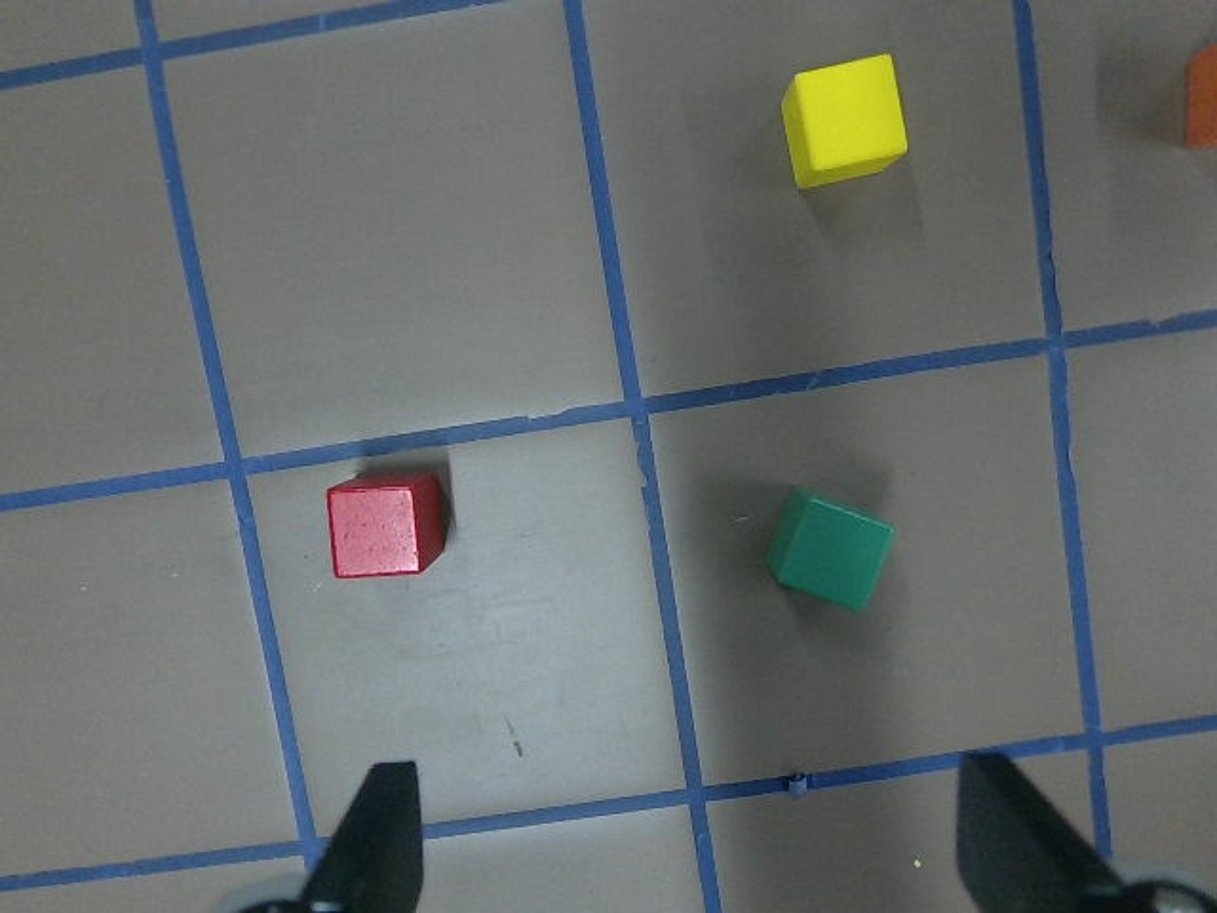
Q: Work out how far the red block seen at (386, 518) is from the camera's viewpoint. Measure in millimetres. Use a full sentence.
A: Looking through the camera, the red block seen at (386, 518) is about 467 mm away.
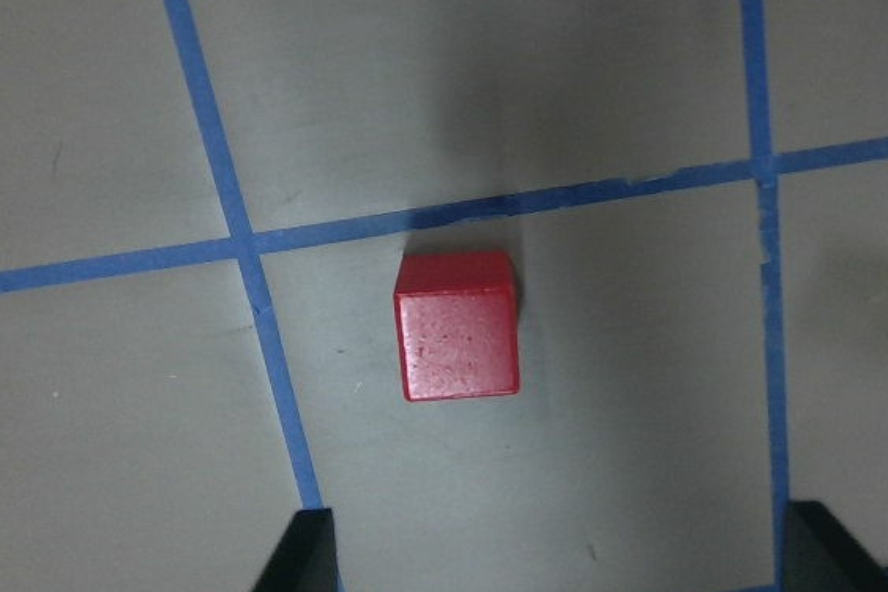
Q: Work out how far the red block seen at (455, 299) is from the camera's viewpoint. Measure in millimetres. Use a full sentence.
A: Looking through the camera, the red block seen at (455, 299) is about 287 mm away.
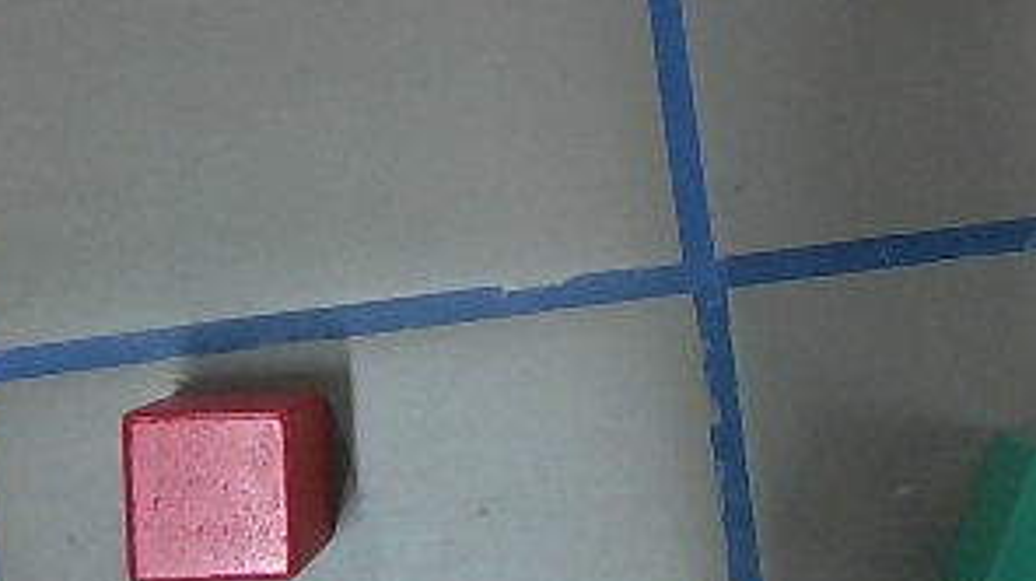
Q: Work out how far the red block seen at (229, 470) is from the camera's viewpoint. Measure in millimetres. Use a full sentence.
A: Looking through the camera, the red block seen at (229, 470) is about 455 mm away.
